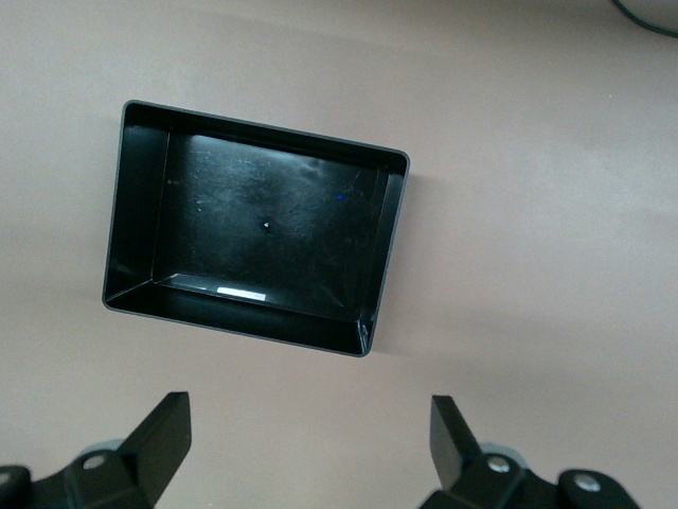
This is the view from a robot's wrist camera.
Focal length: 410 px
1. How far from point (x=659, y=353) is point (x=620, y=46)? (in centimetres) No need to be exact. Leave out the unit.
42
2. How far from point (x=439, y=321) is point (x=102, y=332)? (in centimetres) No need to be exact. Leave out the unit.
48
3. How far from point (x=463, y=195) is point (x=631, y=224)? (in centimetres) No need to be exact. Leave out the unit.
23
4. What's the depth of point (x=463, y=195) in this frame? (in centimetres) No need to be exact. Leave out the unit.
55
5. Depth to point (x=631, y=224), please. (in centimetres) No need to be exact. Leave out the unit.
55
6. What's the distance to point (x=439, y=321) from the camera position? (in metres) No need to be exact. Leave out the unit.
0.58
